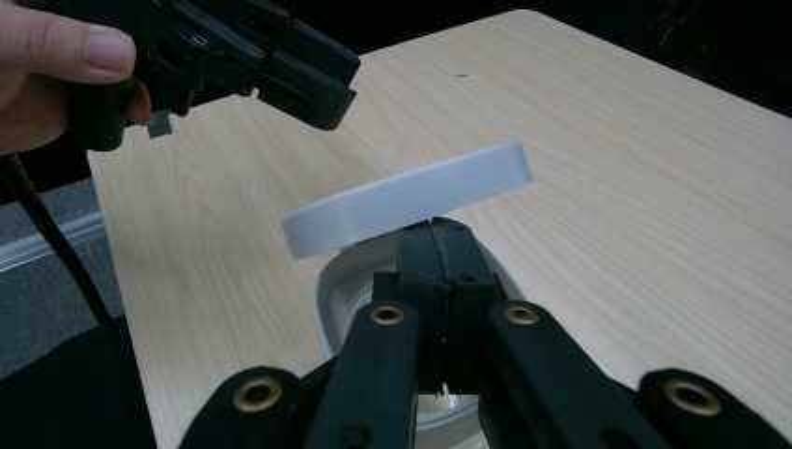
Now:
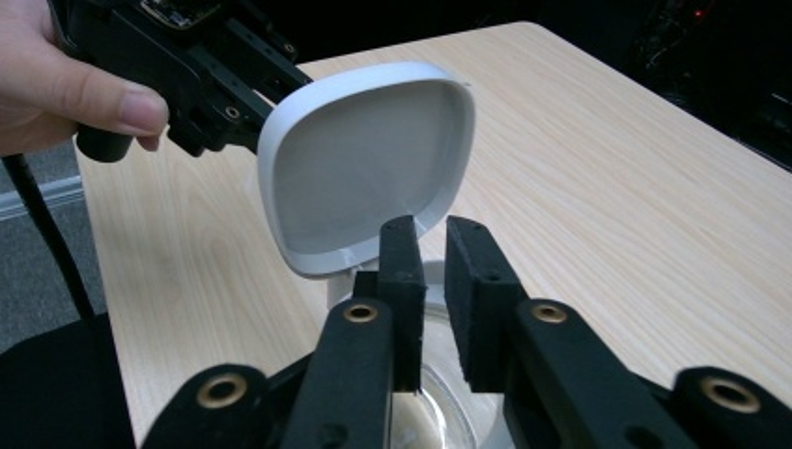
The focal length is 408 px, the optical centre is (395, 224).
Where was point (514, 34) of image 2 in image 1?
[510, 22]
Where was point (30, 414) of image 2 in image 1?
[65, 425]
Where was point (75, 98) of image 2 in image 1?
moved
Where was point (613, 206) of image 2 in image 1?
[622, 179]
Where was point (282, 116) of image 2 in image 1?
moved
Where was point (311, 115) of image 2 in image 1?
moved
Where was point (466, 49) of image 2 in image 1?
[461, 42]
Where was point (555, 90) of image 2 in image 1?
[555, 72]
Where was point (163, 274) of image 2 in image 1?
[176, 281]
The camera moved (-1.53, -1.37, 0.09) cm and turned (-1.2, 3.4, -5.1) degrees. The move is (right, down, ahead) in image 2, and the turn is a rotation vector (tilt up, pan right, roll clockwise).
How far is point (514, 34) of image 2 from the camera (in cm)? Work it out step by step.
Same point in image 1: (510, 22)
Lens distortion: small
Corrected for the turn = (510, 22) rotated by (1.2, -3.4, 5.1) degrees = (503, 25)
Parallax in x = 503 - 514 = -11 px
Pixels from centre = 503 - 395 = 108 px
Depth = (focal length × move right - pixels from centre × move ahead) / parallax = (408 × (-1.53) - 108 × 0.09) / (-11) = (-624.24 - 9.72) / (-11) = -633.96 / (-11) = 57.6 cm
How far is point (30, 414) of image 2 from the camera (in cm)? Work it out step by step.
Same point in image 1: (65, 425)
Lens distortion: small
Corrected for the turn = (65, 425) rotated by (1.2, -3.4, 5.1) degrees = (9, 392)
Parallax in y = 392 - 414 = -22 px
Pixels from centre = 392 - 224 = 168 px
Depth = (focal length × move down - pixels from centre × move ahead) / parallax = (408 × (-1.37) - 168 × 0.09) / (-22) = (-558.96 - 15.12) / (-22) = -574.08 / (-22) = 26.1 cm
